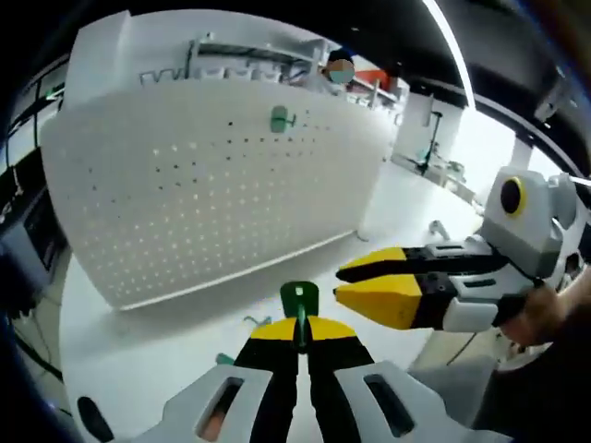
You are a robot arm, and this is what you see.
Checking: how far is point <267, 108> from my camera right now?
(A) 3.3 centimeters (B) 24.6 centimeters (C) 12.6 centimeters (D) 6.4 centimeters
(B)
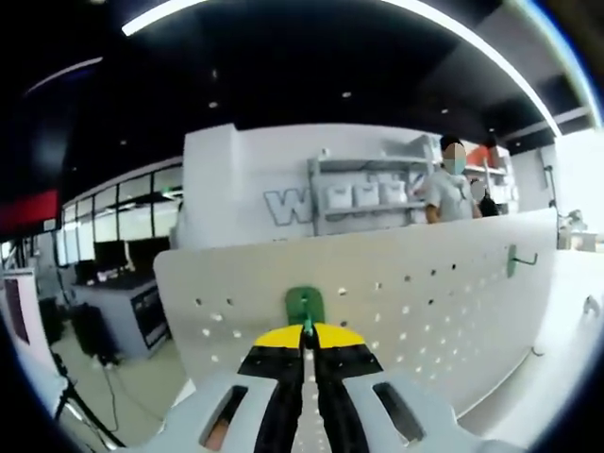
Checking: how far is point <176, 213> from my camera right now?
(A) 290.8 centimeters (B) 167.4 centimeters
(A)
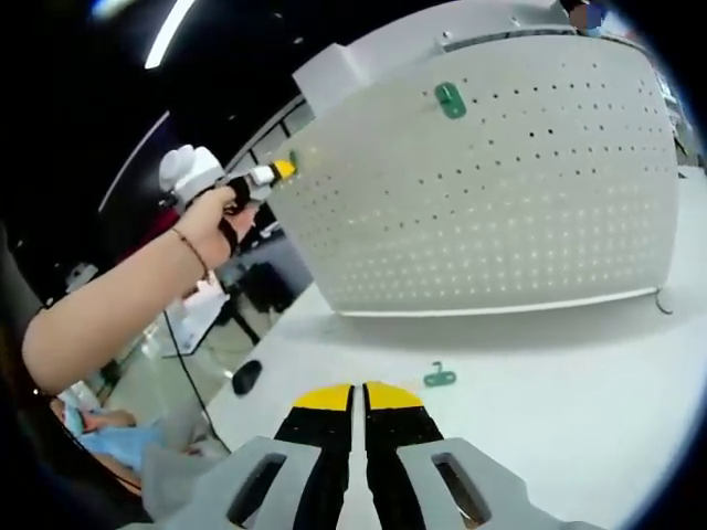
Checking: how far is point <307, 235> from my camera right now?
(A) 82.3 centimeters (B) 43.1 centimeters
(B)
